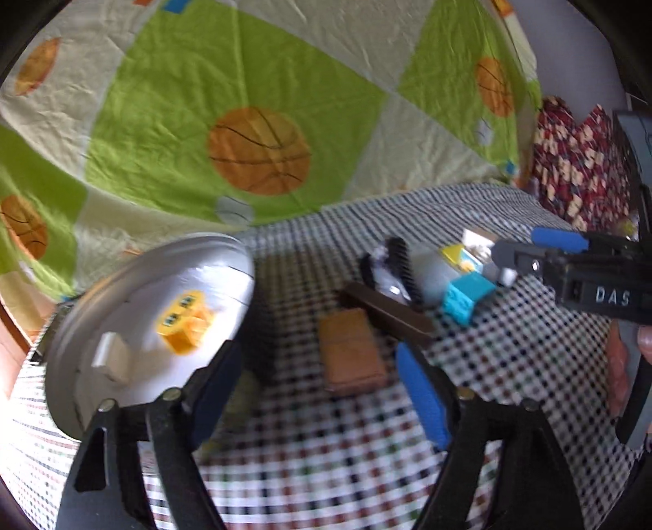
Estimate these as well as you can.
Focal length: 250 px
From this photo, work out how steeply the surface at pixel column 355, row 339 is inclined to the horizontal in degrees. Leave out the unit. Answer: 3
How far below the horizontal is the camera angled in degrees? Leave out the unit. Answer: 33
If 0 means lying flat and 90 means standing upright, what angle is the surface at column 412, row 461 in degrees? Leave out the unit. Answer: 0
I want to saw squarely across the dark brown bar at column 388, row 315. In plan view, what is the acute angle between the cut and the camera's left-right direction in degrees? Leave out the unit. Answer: 41
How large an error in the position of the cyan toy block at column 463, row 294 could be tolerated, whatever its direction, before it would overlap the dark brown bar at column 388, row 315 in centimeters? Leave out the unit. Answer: 3.4
